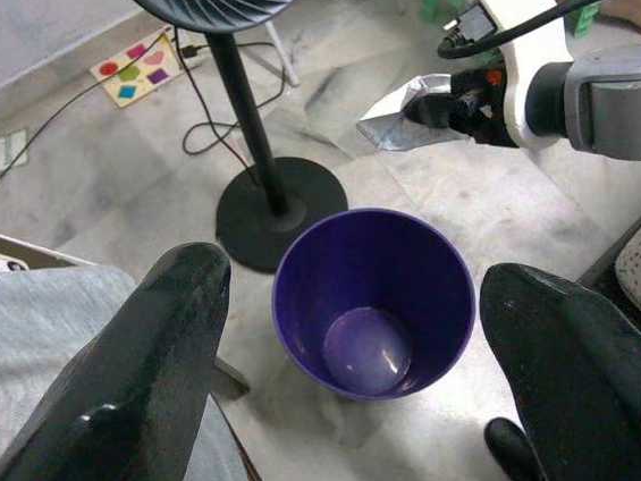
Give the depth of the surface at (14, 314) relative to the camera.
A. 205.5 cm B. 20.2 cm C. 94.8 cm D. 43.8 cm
B
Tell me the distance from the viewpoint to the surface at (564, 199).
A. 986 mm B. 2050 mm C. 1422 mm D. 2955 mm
A
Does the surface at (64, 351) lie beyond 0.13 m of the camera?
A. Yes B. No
A
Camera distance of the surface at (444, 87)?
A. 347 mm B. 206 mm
A
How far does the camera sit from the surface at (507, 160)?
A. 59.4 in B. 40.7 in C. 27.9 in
B
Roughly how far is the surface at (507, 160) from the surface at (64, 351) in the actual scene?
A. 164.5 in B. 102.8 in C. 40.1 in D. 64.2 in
C
